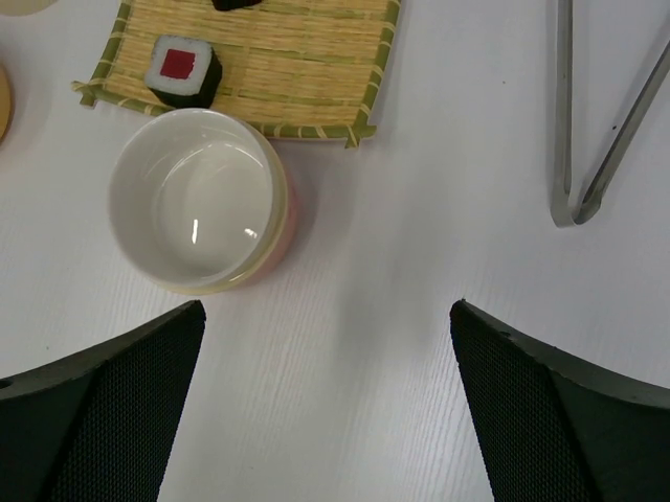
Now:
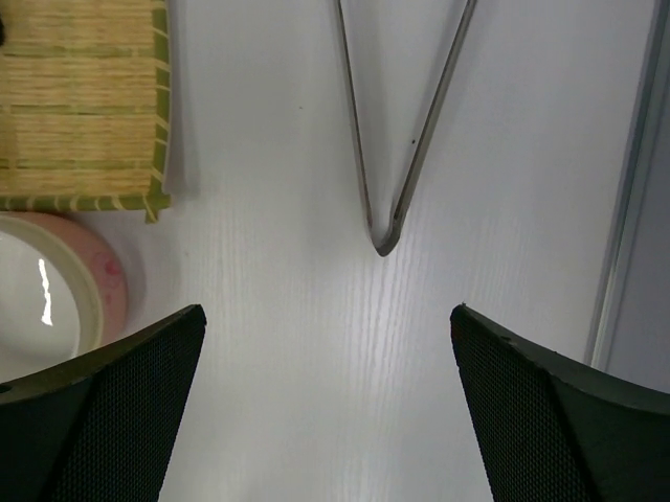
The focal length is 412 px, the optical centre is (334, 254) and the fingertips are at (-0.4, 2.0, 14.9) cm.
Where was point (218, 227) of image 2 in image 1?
[400, 176]
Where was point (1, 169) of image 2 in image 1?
[223, 96]
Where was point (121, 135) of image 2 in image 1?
[336, 79]
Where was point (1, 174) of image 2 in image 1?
[222, 99]
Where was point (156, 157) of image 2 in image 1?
[366, 96]
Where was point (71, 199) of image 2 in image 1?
[276, 126]
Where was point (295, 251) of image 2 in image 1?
[472, 214]
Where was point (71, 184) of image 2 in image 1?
[279, 115]
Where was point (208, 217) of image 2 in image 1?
[392, 166]
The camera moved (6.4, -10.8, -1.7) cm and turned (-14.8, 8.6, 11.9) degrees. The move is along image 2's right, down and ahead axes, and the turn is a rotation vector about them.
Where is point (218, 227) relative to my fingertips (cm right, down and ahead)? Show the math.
Same point in image 1: (400, 176)
Lens distortion: small
Without the rotation = (400, 176) rotated by (14.8, -8.6, -11.9) degrees = (310, 53)
Parallax in y = 53 − 227 = -174 px
Pixels from centre = 53 − 254 = -201 px
Depth = (focal length × move down − pixels from centre × move ahead) / parallax = (412 × (-10.8) − (-201) × (-1.7)) / (-174) = (-4449.6 − 341.7) / (-174) = -4791.3 / (-174) = 27.5 cm
Right of the camera = (x − centre x) × depth / focal length = (218 − 334) × 27.5 / 412 = -7.7 cm
Down from the camera = (y − centre y) × depth / focal length = (227 − 254) × 27.5 / 412 = -1.8 cm
From the fingertips = (right, down, depth) − fingertips = (-7.7, -1.8, 27.5) − (-0.4, 2.0, 14.9) = (-7.3, -3.8, 12.6) cm
Between the fingers? no
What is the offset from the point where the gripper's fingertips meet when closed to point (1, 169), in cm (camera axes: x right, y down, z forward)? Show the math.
Same point in image 1: (223, 96)
Lens distortion: small
Without the rotation = (223, 96) rotated by (14.8, -8.6, -11.9) degrees = (81, -17)
Parallax in y = -17 − 169 = -186 px
Pixels from centre = -17 − 254 = -271 px
Depth = (focal length × move down − pixels from centre × move ahead) / parallax = (412 × (-10.8) − (-271) × (-1.7)) / (-186) = (-4449.6 − 460.7) / (-186) = -4910.3 / (-186) = 26.4 cm
Right of the camera ≈ -21.7 cm
Down from the camera ≈ -5.5 cm
From the fingertips = (right, down, depth) − fingertips = (-21.7, -5.5, 26.4) − (-0.4, 2.0, 14.9) = (-21.3, -7.5, 11.5) cm
Between the fingers? no
